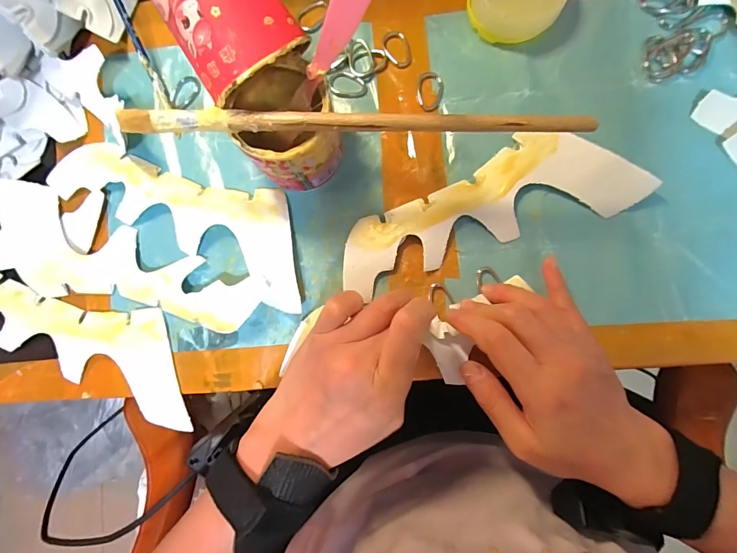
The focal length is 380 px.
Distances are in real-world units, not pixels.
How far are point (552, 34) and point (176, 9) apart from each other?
0.256 metres

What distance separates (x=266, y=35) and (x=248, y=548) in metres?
0.281

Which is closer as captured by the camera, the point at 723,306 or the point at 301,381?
the point at 301,381

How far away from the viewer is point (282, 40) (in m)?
0.199

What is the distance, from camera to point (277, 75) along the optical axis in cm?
24.6

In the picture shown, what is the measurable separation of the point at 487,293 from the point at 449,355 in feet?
0.175

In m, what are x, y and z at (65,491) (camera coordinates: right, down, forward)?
(-0.730, 0.517, 0.904)

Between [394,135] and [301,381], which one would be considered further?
[394,135]

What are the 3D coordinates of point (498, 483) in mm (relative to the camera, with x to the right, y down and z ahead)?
(103, 163, 297)

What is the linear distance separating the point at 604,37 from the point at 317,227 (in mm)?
259

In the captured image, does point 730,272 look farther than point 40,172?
No

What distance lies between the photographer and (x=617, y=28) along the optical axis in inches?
11.06

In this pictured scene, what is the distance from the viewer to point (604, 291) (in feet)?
0.908

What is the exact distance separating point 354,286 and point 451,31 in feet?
0.690

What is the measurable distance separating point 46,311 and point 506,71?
40.0 cm

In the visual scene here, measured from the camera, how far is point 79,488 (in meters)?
0.935

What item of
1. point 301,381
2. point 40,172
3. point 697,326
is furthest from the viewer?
point 40,172

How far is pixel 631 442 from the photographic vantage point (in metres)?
0.226

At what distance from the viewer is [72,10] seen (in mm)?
258

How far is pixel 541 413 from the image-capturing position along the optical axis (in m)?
0.218

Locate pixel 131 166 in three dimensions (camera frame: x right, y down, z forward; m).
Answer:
(-0.181, -0.084, 0.288)

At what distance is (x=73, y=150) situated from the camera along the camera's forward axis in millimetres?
295

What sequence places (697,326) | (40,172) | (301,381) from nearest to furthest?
(301,381), (697,326), (40,172)
